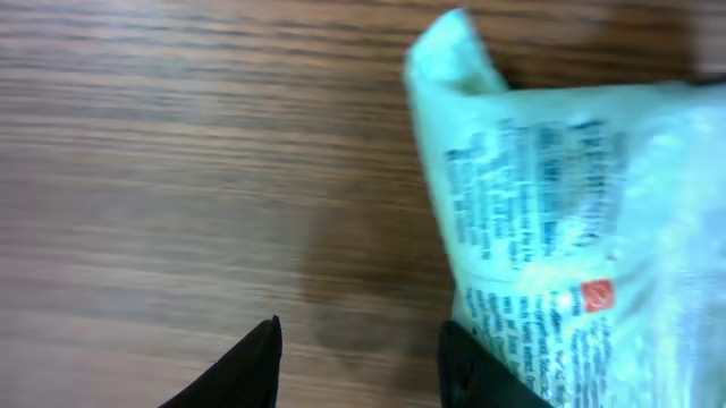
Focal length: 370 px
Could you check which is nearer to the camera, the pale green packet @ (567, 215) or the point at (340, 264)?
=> The pale green packet @ (567, 215).
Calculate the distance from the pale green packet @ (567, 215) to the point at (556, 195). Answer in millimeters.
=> ~5 mm.
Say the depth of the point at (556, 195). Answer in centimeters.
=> ~7.6 cm.
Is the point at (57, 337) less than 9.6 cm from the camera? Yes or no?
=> No.
